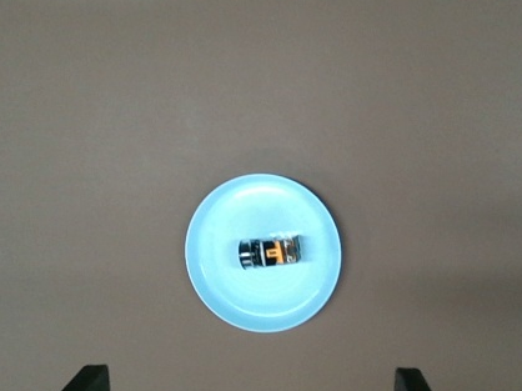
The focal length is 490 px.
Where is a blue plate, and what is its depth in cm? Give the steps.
Position in the image: (255, 206)
Opposite edges: (262, 174), (262, 331)
Size in pixels = 331 - 174 = 157 px
True size ≈ 18.6 cm
Depth = focal length * true size / size in pixels = 490 * 18.6 / 157 = 58.1 cm
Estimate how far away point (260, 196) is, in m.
0.572
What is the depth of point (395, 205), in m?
0.552
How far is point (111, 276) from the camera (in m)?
0.621
